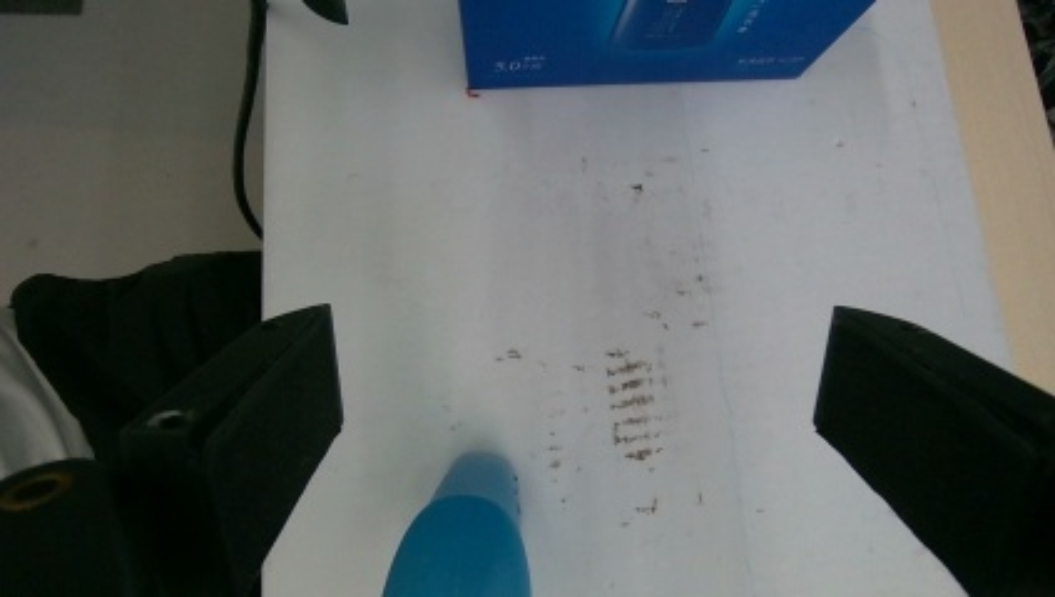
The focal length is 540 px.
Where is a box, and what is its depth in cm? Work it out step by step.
Pixel: (541, 43)
Edge pixels: (466, 44), (829, 44)
Size in the image = 829 - 466 = 363 px
Physical size: about 23.9 cm
Depth = focal length * physical size / size in the image = 540 * 23.9 / 363 = 35.6 cm
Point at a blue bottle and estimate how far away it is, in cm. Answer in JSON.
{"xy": [459, 555], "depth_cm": 18.3}
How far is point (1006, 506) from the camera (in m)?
0.061
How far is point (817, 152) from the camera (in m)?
0.389
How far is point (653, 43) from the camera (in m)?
0.342
